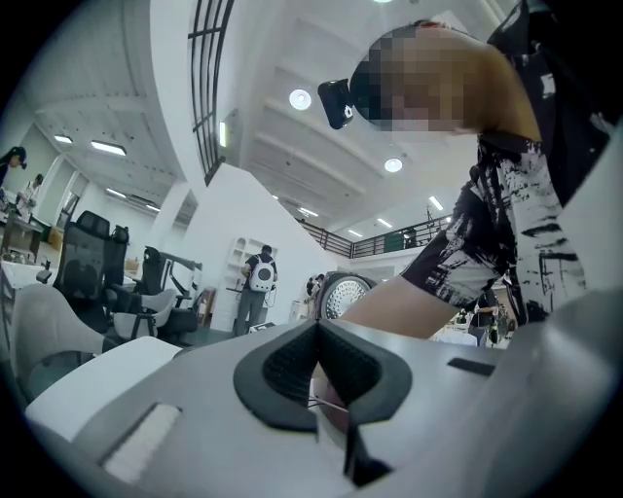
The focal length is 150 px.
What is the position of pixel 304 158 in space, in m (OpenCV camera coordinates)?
(-0.429, -3.823, 5.741)

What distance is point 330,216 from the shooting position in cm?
969.9

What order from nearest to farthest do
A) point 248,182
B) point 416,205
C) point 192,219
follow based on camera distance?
point 192,219 → point 248,182 → point 416,205

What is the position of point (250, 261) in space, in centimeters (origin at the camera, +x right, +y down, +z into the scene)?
(-109.2, 24.3, 240.8)

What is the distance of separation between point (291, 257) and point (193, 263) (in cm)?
224.4

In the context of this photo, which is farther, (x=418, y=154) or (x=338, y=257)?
(x=338, y=257)

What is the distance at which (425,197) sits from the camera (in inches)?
194.68

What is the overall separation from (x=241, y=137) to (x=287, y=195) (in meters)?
4.724

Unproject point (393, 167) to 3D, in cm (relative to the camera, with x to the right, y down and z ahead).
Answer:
(242.8, -242.9, 386.6)

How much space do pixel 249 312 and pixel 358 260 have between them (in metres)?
4.957

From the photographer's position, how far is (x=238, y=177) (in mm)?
3475

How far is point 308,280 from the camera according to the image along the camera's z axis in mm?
3924

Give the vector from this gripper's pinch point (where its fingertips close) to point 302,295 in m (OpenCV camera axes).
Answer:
(-0.324, 1.223, 3.662)

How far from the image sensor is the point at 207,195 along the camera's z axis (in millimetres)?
3044

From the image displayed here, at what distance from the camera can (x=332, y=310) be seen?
0.550 metres

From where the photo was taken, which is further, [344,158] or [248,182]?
[344,158]

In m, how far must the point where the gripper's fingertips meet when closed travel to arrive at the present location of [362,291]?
0.537

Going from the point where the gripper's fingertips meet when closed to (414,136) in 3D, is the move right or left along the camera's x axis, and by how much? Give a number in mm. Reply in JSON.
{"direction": "right", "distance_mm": 3313}

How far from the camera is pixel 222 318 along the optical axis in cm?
233.1

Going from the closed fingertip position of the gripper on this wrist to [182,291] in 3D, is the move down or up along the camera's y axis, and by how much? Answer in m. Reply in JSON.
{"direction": "down", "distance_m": 0.561}

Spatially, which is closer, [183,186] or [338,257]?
[183,186]

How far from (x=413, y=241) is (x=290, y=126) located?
609.1 centimetres

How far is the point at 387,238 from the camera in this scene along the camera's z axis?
17.979 feet

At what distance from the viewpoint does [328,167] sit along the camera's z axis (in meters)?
6.146

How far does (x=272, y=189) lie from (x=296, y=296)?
6.708 m

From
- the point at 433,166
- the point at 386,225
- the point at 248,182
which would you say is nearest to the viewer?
the point at 248,182

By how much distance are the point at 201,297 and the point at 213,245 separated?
1179mm
